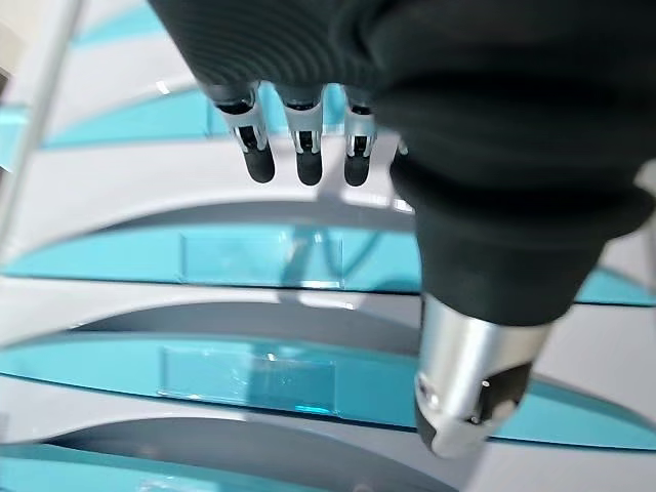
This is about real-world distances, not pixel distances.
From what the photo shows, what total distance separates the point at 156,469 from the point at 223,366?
0.048 m

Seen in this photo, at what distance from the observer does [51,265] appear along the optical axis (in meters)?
0.193

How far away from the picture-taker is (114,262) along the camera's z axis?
0.183 m

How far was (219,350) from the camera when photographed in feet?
0.510

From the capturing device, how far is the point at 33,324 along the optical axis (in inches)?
7.32

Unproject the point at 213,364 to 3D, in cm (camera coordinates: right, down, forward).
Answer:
(-5.2, 4.6, 15.5)

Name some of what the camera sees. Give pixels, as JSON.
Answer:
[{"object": "clear rectangular label window", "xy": [246, 374]}]

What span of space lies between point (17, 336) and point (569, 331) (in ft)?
0.931

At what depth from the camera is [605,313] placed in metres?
0.133

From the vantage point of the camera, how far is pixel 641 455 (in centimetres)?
12.1

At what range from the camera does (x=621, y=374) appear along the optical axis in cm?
12.7

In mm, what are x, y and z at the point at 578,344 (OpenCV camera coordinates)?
(107, 31, 133)

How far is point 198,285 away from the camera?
0.170 meters
